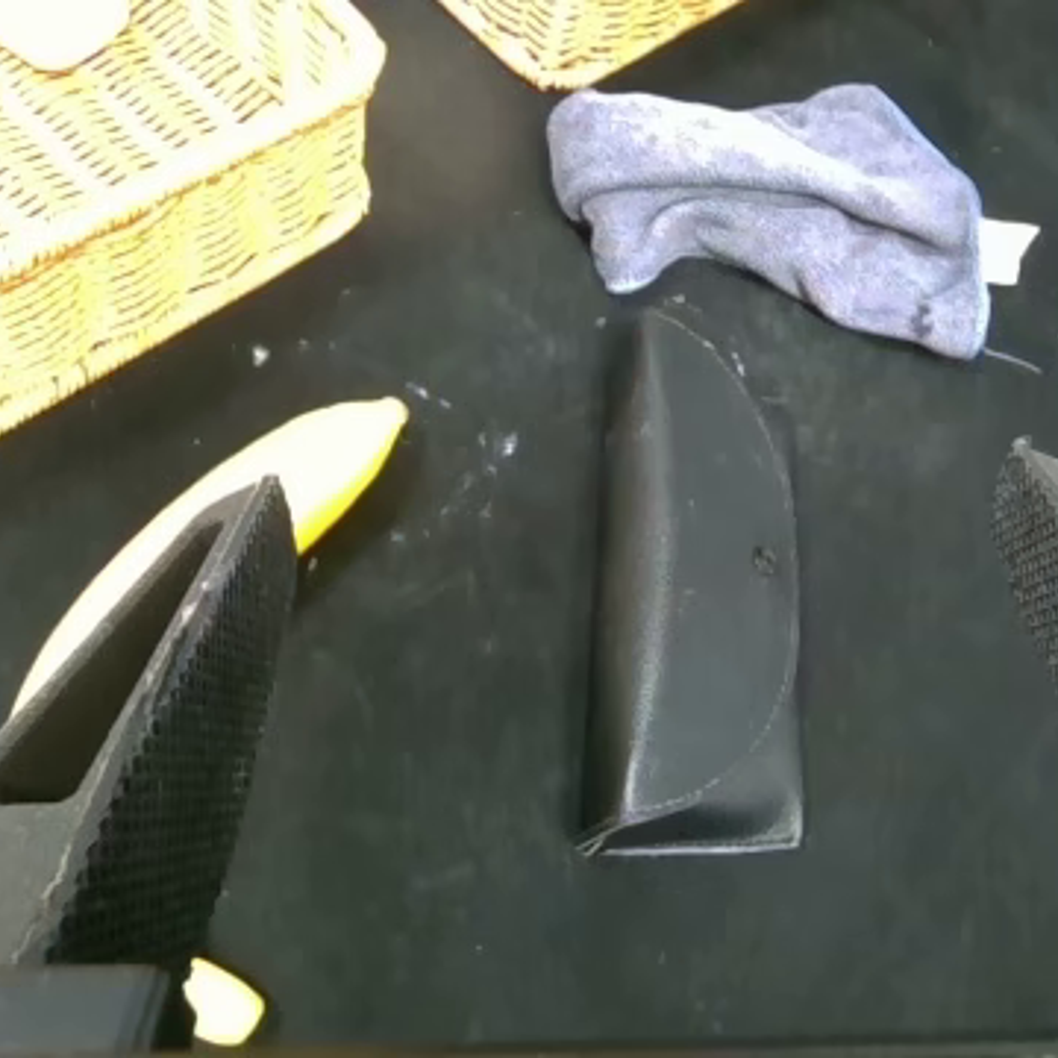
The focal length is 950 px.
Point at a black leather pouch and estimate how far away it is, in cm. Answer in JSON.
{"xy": [692, 759], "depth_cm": 26.4}
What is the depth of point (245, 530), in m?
0.105
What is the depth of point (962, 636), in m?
0.339
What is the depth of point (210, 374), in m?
0.319
